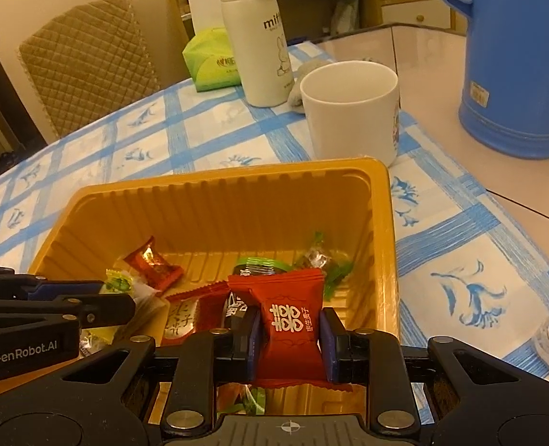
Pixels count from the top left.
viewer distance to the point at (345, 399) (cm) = 19.1
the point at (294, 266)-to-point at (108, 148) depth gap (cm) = 23.4
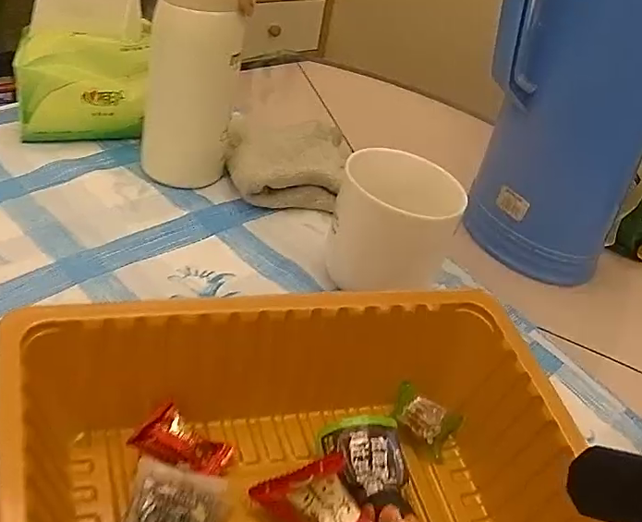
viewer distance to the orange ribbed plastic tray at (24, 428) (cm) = 25.4
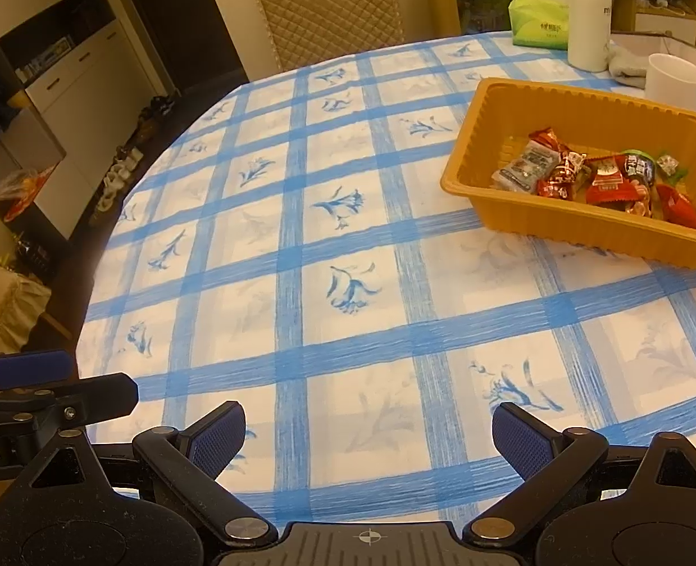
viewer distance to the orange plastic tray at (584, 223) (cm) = 30.1
